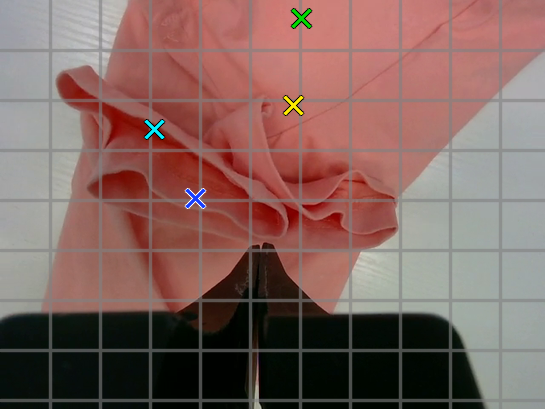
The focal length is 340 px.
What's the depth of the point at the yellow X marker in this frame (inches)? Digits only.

7.4

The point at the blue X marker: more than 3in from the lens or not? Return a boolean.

true

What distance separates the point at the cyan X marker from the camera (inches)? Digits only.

6.2

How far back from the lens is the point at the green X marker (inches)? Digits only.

6.9

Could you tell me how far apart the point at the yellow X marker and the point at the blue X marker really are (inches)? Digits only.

3.2

